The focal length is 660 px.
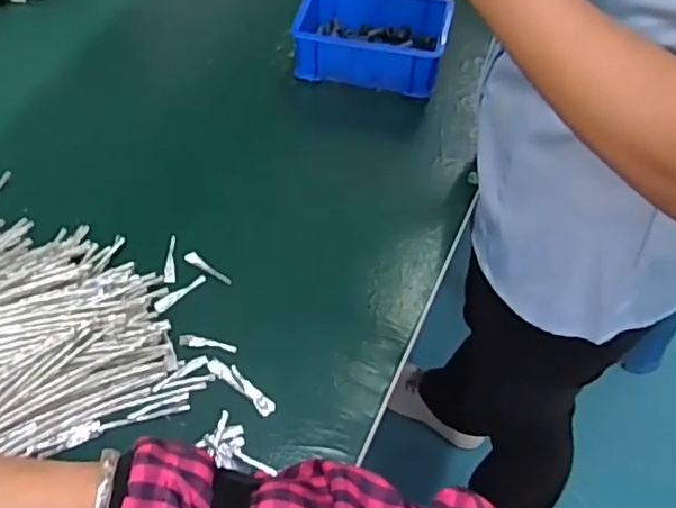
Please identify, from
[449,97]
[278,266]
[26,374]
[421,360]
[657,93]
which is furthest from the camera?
[421,360]

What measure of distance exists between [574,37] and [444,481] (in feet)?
3.360

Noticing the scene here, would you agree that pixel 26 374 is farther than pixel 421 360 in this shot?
No

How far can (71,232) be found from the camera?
0.550 m

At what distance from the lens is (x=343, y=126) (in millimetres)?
646

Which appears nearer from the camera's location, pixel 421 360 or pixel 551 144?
pixel 551 144

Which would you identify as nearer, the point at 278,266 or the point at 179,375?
the point at 179,375

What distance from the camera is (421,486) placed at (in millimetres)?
1232

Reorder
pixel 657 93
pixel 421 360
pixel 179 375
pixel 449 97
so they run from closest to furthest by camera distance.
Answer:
pixel 657 93
pixel 179 375
pixel 449 97
pixel 421 360

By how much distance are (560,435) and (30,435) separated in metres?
0.661

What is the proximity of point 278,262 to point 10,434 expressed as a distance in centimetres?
23.9

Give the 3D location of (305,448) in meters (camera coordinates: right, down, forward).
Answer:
(-0.023, 0.137, 0.454)

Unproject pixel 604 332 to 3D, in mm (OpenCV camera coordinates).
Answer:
(203, 61, 518)

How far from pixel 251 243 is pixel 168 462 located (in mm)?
241

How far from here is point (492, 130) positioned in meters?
0.555

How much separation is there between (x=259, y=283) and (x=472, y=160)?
0.223 meters

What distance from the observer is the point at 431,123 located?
65.1cm

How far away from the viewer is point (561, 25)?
35.7 cm

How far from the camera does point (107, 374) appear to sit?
464 mm

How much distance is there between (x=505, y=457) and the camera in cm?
91.1

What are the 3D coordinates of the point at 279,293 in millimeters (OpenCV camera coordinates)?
(-49, 33, 539)

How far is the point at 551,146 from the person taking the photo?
49.2cm

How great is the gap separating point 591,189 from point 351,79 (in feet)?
0.953
